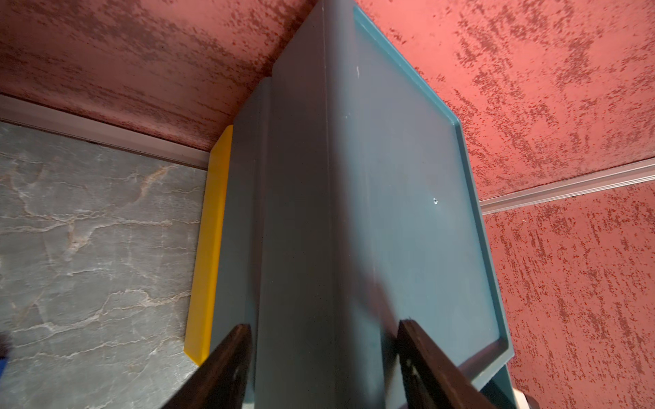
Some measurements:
Does the surface at <496, 99> appear deeper in the image than the surface at <250, 392>? Yes
Assess if the surface at <312, 266> is at a larger distance from the camera than the surface at <524, 384>. No
The surface at <250, 392> to the surface at <496, 99>, how far? No need to be exact. Use a full sentence. The surface at <496, 99> lies at a distance from the surface at <250, 392> of about 0.32 metres.
Find the distance between the surface at <232, 105> and the camera. No need to be exact. Use a full sentence. Looking through the camera, the surface at <232, 105> is about 0.23 metres away.
Which of the surface at <390, 349> and the surface at <291, 29> is at the greater distance from the camera? Use a full sentence. Between the surface at <390, 349> and the surface at <291, 29>, the object deeper in the scene is the surface at <291, 29>.
The surface at <390, 349> to the surface at <232, 105>, how far? No need to be exact. Use a full sentence. The surface at <390, 349> and the surface at <232, 105> are 0.24 metres apart.
How far do you reckon the surface at <291, 29> is from the surface at <312, 266>? No need to be exact. Use a full sentence. The 3D distance between the surface at <291, 29> and the surface at <312, 266> comes to 0.16 metres.
